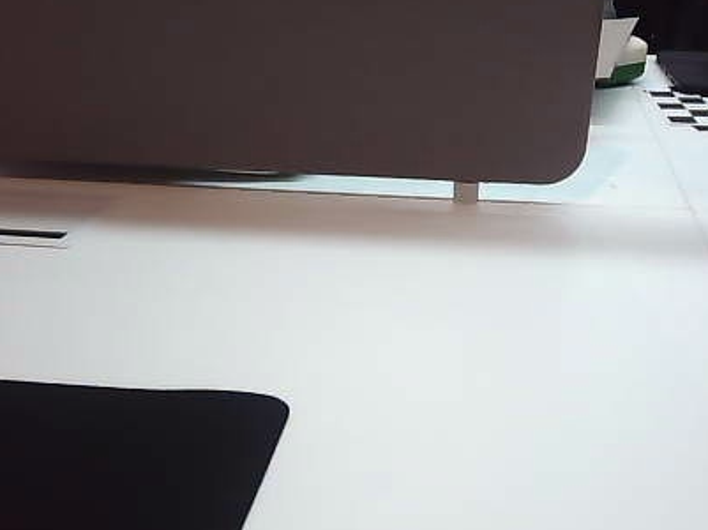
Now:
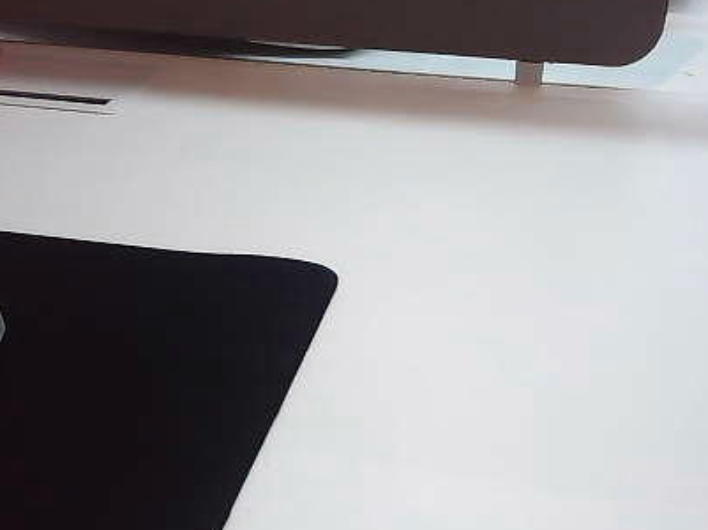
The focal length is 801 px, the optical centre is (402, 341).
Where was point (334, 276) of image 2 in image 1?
[285, 407]
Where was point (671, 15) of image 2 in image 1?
[597, 128]
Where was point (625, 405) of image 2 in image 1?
[564, 526]
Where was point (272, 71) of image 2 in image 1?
[224, 197]
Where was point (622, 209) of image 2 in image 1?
[556, 325]
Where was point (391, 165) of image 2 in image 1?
[338, 289]
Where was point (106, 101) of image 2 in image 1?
[62, 235]
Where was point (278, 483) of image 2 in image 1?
out of view
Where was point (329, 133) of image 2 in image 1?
[279, 259]
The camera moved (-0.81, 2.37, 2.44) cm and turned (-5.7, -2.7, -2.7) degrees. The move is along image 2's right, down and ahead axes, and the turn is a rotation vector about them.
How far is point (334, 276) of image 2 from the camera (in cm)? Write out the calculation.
Match in image 1: (285, 407)
Lens distortion: small
With the camera's turn undone = (285, 407) rotated by (5.7, 2.7, 2.7) degrees = (323, 322)
Disparity in y = 322 - 276 = 46 px
Pixels from centre = 322 - 341 = -19 px
Depth = (focal length * move down - pixels from centre * move ahead) / disparity = (801 * 2.37 - (-19) * 2.44) / 46 = (1898.37 - (-46.36)) / 46 = 1944.73 / 46 = 42.3 cm
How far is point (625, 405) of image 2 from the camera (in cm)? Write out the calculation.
Match in image 1: (564, 526)
Lens distortion: small
With the camera's turn undone = (564, 526) rotated by (5.7, 2.7, 2.7) degrees = (593, 453)
Disparity in y = 453 - 405 = 48 px
Pixels from centre = 453 - 341 = 112 px
Depth = (focal length * move down - pixels from centre * move ahead) / disparity = (801 * 2.37 - 112 * 2.44) / 48 = (1898.37 - 273.28) / 48 = 1625.09 / 48 = 33.9 cm
